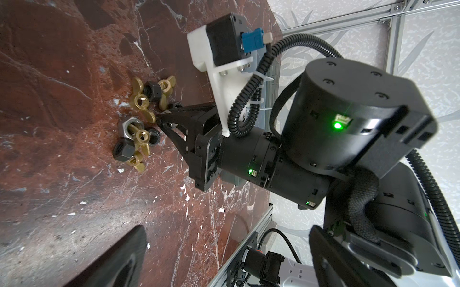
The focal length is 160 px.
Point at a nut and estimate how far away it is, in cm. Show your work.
Location: (123, 148)
Endpoints: (114, 146), (134, 153)
Span in pixels = sqrt((134 - 114)^2 + (153 - 146)^2) = 21 px
Physical span: about 2.4 cm
Depth = focal length * physical span / span in pixels = 160 * 2.4 / 21 = 18.3 cm
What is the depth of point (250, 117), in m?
0.159
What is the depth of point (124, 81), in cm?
18.0
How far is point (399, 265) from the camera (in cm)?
11.4
